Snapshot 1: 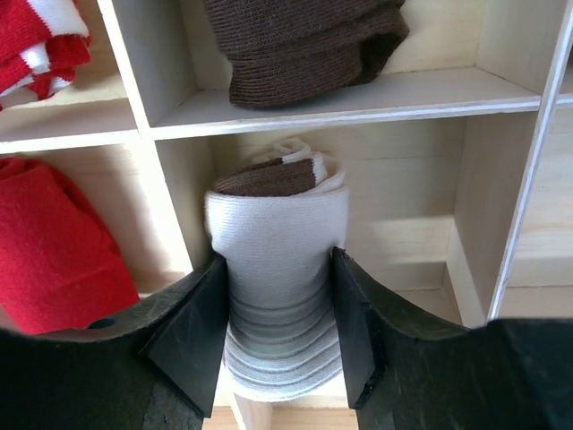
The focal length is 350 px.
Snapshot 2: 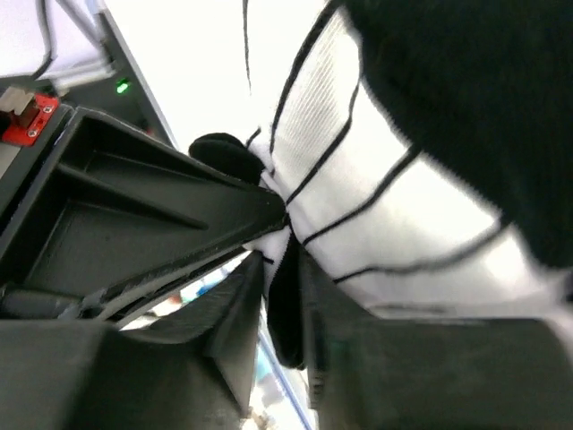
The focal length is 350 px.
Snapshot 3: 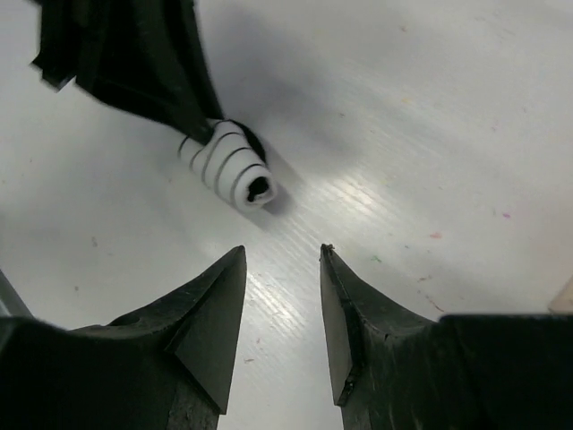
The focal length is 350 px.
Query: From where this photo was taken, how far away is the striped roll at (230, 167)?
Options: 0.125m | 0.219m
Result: 0.219m
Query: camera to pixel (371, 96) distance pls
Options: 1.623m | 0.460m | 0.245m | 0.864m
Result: 0.245m
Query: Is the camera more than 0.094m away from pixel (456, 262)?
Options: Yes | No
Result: Yes
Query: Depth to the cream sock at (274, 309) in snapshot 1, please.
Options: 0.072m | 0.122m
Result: 0.122m
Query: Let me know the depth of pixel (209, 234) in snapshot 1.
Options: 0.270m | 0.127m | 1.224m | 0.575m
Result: 0.127m
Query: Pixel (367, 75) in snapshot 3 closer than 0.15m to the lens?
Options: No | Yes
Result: No
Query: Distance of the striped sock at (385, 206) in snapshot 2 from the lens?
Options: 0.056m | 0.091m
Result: 0.091m
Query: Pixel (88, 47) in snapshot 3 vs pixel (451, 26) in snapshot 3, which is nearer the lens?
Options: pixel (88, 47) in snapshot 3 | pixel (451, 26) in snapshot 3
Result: pixel (88, 47) in snapshot 3
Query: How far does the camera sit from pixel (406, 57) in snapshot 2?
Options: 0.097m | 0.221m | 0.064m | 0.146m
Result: 0.064m
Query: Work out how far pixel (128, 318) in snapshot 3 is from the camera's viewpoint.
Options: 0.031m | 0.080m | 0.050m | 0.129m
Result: 0.080m
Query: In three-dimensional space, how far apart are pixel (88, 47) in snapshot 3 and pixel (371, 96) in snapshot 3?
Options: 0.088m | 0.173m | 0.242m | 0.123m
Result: 0.173m
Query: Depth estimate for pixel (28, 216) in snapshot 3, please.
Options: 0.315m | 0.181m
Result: 0.315m
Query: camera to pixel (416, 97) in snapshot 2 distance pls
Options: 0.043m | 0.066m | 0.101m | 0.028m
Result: 0.066m
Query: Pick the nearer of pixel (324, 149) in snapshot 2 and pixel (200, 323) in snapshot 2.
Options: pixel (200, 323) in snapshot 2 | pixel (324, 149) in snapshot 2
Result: pixel (200, 323) in snapshot 2
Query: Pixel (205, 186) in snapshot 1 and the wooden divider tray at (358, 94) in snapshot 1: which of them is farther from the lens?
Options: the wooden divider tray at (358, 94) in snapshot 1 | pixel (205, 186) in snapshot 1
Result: pixel (205, 186) in snapshot 1
